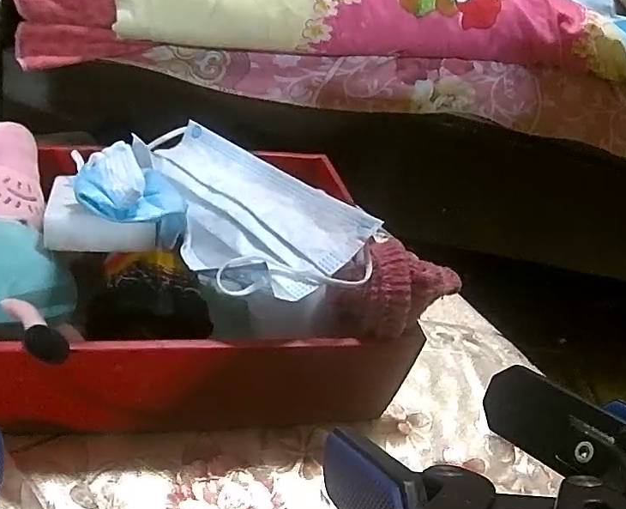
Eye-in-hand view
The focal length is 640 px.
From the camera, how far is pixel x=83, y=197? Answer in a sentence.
Pixel x=83, y=197 sits 27.2 centimeters from the camera.

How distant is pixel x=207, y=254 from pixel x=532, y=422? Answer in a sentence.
The segment joining pixel x=532, y=422 and pixel x=207, y=254 has a length of 22.0 centimeters.

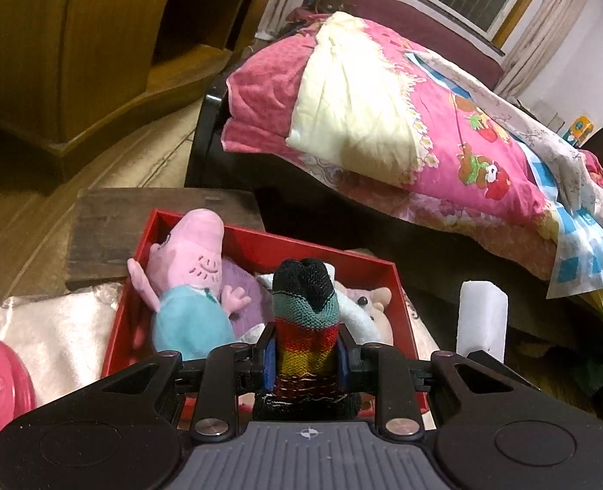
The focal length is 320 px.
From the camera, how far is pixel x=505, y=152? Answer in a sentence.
Pixel x=505, y=152 sits 45.6 centimeters from the camera.

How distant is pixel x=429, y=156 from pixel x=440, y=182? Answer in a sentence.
The segment joining pixel x=440, y=182 and pixel x=429, y=156 has a length of 4.1 centimeters.

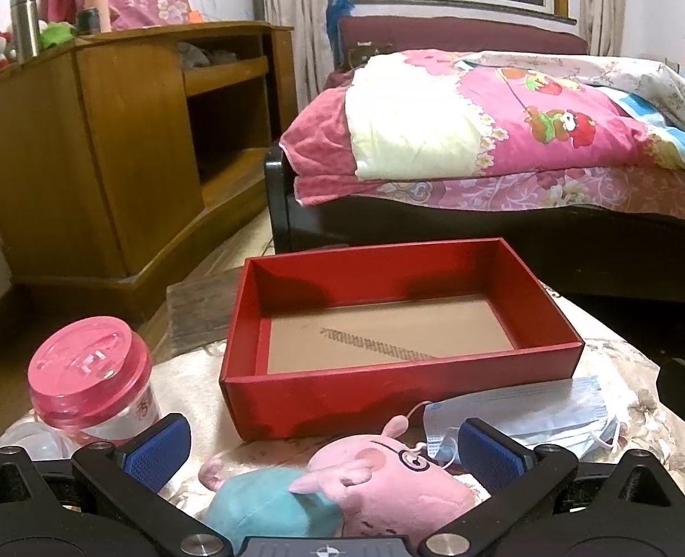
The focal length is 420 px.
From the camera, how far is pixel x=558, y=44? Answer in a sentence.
Pixel x=558, y=44 sits 226.8 centimeters from the camera.

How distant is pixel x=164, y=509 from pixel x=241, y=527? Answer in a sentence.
The segment joining pixel x=241, y=527 and pixel x=164, y=509 has a length of 14.4 centimeters.

